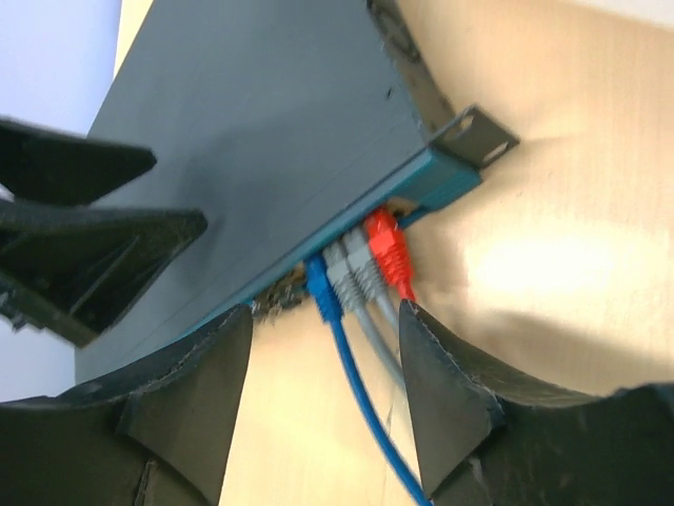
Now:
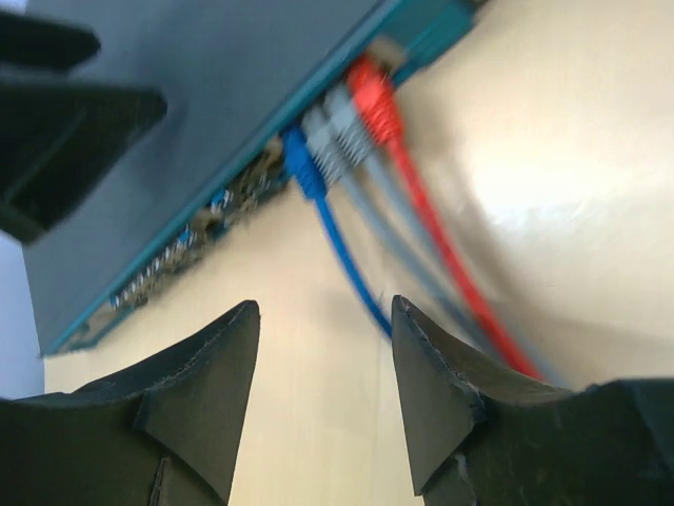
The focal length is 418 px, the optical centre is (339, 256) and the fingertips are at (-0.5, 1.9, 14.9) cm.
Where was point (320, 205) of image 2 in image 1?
[336, 326]
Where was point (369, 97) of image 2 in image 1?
[382, 244]
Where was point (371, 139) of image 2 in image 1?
[383, 281]
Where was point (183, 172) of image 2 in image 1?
[218, 276]
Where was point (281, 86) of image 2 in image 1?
[306, 223]
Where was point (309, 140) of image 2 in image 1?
[329, 271]
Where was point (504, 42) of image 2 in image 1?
[511, 197]
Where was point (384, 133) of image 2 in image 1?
[395, 278]
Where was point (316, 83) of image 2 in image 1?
[337, 228]
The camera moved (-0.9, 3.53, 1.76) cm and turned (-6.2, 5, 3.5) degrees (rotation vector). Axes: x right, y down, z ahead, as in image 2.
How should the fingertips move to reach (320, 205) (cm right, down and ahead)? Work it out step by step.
Match in image 1: (336, 326)
Lens distortion: small
Without the rotation = (336, 326) rotated by (6.2, -5, -3.5) degrees = (303, 282)
Disparity in y = 282 - 205 = 77 px
Pixels from centre = 282 - 256 = 26 px
Depth = (focal length × move down - pixels from centre × move ahead) / disparity = (418 × 3.53 - 26 × 1.76) / 77 = (1475.54 - 45.76) / 77 = 1429.78 / 77 = 18.6 cm
Right of the camera = (x - centre x) × depth / focal length = (320 - 339) × 18.6 / 418 = -0.8 cm
Down from the camera = (y - centre y) × depth / focal length = (205 - 256) × 18.6 / 418 = -2.3 cm
Offset = (right, down, depth) - fingertips = (-0.8, -2.3, 18.6) - (-0.5, 1.9, 14.9) = (-0.3, -4.2, 3.7) cm
Between the fingers? no
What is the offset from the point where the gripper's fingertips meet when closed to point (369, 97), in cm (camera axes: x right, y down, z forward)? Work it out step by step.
Match in image 1: (382, 244)
Lens distortion: small
Without the rotation = (382, 244) rotated by (6.2, -5, -3.5) degrees = (343, 197)
Disparity in y = 197 - 97 = 100 px
Pixels from centre = 197 - 256 = -59 px
Depth = (focal length × move down - pixels from centre × move ahead) / disparity = (418 × 3.53 - (-59) × 1.76) / 100 = (1475.54 - (-103.84)) / 100 = 1579.38 / 100 = 15.8 cm
Right of the camera = (x - centre x) × depth / focal length = (369 - 339) × 15.8 / 418 = 1.1 cm
Down from the camera = (y - centre y) × depth / focal length = (97 - 256) × 15.8 / 418 = -6.0 cm
Offset = (right, down, depth) - fingertips = (1.1, -6.0, 15.8) - (-0.5, 1.9, 14.9) = (1.6, -7.9, 0.9) cm
Between the fingers? no
